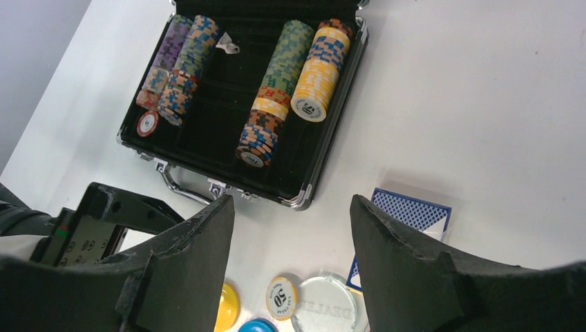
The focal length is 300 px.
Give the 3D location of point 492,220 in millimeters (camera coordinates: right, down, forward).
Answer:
(163, 45, 245)

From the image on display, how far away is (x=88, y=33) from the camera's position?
58.8cm

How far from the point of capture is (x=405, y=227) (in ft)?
0.33

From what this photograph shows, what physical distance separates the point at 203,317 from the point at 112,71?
0.56m

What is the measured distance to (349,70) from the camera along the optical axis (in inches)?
11.65

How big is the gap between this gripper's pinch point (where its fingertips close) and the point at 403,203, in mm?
144

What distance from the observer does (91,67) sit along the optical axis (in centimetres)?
55.1

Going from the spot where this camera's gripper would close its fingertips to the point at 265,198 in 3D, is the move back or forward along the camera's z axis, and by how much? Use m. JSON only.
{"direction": "forward", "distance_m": 0.151}

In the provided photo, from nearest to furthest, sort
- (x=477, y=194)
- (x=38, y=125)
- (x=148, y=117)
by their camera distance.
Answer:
(x=477, y=194)
(x=148, y=117)
(x=38, y=125)

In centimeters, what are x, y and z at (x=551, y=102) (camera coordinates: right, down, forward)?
(21.7, -5.4, 24.9)

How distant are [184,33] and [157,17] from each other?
0.15 m

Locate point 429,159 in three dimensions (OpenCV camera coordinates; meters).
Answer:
(0.125, -0.006, 0.276)

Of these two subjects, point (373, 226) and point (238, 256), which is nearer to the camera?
point (373, 226)

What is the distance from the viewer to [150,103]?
392mm

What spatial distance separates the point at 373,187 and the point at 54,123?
59.8 centimetres

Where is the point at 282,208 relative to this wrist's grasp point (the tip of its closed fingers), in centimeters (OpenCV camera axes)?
(-1.2, 2.9, 17.4)

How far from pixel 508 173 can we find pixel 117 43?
0.62m

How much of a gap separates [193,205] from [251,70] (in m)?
0.18

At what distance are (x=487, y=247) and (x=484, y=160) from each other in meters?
0.07

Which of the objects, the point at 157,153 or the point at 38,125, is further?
the point at 38,125

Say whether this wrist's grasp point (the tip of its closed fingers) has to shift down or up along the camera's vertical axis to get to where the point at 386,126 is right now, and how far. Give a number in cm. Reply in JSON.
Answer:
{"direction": "up", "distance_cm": 5.7}

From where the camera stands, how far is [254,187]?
0.982 ft

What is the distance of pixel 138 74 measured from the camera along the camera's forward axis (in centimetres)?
48.8

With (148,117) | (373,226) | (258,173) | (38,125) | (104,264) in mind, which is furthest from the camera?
(38,125)

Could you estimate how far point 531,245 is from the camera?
0.23 m

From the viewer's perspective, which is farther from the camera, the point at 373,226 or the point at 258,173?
the point at 258,173

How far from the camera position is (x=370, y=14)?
0.34 metres
